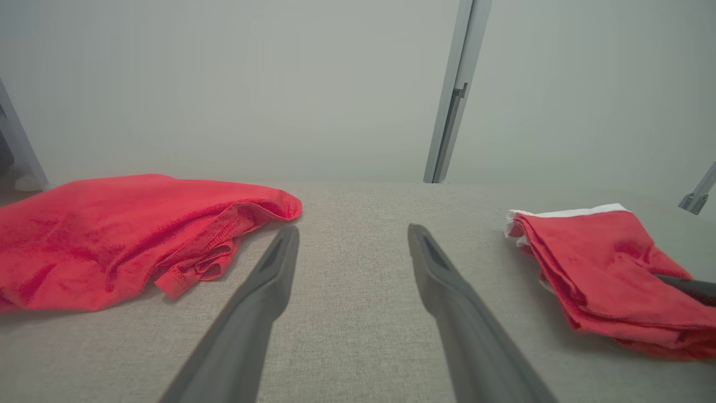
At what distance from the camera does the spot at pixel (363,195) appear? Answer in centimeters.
39.7 centimeters from the camera.
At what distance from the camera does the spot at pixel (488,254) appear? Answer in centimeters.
28.6 centimeters from the camera.
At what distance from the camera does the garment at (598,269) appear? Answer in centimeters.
21.3 centimeters from the camera.
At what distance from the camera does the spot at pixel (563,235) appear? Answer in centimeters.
24.4 centimeters from the camera.
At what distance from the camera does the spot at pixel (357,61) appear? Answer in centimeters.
60.8 centimeters from the camera.
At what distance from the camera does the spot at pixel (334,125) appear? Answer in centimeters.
66.9 centimeters from the camera.
